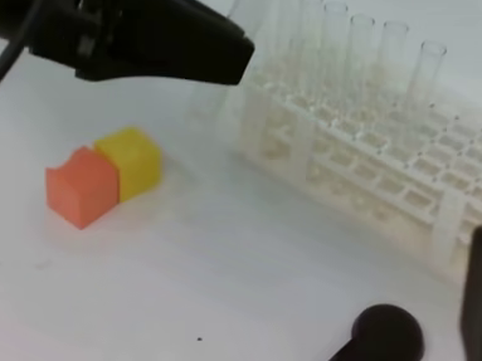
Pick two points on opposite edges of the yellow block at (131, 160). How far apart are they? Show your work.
Actual size ≈ 5.0 cm
Edges: (118, 131), (146, 191)
Size in the image = √((146 - 118)² + (191 - 131)²) = 66 px
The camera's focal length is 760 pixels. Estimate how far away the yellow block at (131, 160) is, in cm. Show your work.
Distance = focal length × actual size / size in the image = 760 × 5.0 / 66 = 57.6 cm
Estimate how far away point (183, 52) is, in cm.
35.0
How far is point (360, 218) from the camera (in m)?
0.563
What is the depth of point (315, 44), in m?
0.539
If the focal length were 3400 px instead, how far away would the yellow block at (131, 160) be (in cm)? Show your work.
Distance = focal length × actual size / size in the image = 3400 × 5.0 / 66 = 257.6 cm
